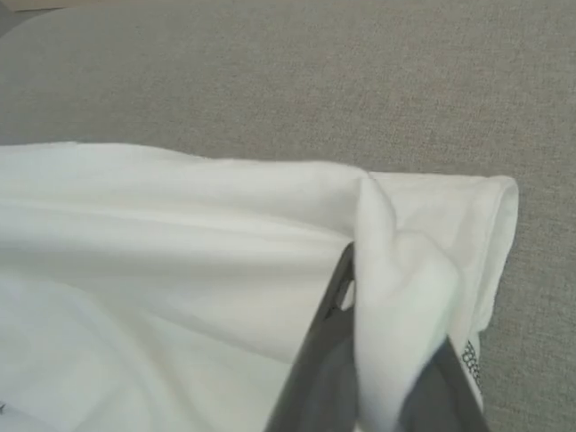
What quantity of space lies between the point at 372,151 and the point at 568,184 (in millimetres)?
98

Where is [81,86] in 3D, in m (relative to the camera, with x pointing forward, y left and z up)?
(0.402, 0.173, 0.110)

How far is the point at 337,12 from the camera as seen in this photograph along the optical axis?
0.32 meters

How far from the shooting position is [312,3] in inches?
13.34

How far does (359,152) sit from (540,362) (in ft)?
0.44

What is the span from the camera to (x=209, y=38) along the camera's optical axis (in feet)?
1.18

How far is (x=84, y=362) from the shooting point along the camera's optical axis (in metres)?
0.21

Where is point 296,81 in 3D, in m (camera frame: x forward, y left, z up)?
(0.288, -0.006, 0.087)

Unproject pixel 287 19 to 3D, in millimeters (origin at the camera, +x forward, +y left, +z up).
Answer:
(338, 0, 150)

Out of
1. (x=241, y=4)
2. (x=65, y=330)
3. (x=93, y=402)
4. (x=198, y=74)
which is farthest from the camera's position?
(x=241, y=4)

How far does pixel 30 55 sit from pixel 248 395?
0.46 meters

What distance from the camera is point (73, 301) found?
0.23 m

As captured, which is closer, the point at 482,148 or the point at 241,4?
the point at 482,148

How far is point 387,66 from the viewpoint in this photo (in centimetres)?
26.3

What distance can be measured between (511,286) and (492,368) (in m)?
0.03

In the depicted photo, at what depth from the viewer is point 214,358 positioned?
0.626 ft

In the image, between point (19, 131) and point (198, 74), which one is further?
point (19, 131)

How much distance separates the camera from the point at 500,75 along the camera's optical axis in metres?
0.23

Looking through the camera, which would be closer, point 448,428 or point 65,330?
point 448,428

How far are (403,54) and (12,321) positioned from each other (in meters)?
0.26

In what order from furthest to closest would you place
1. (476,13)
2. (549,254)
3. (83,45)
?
(83,45), (476,13), (549,254)

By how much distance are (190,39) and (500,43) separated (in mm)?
244

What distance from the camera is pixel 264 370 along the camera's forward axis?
18.0 centimetres
